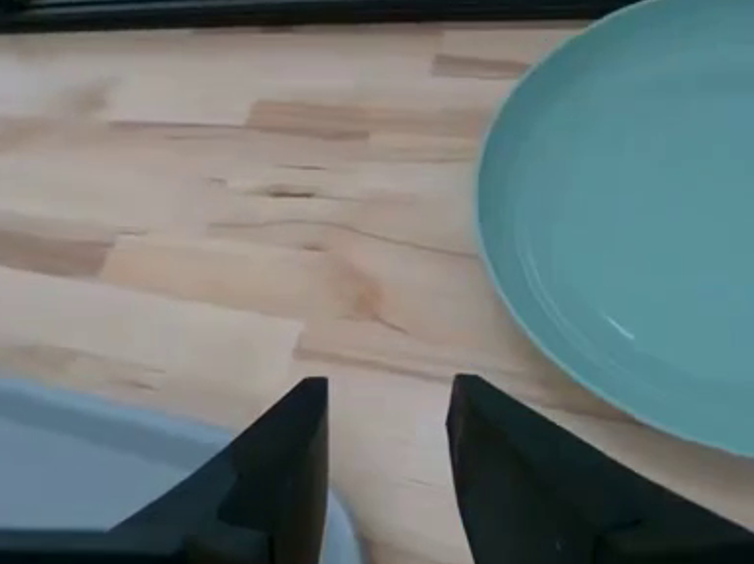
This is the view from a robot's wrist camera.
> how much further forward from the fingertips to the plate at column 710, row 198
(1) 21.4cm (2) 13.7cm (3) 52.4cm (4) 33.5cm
(1)
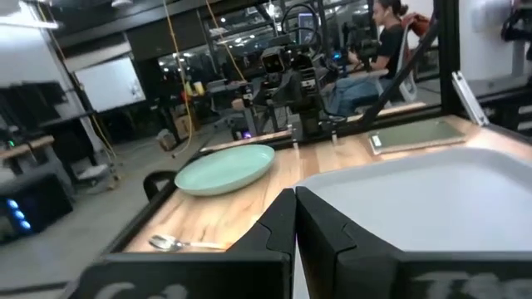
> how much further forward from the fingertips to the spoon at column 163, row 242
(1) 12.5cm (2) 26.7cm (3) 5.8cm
(2)
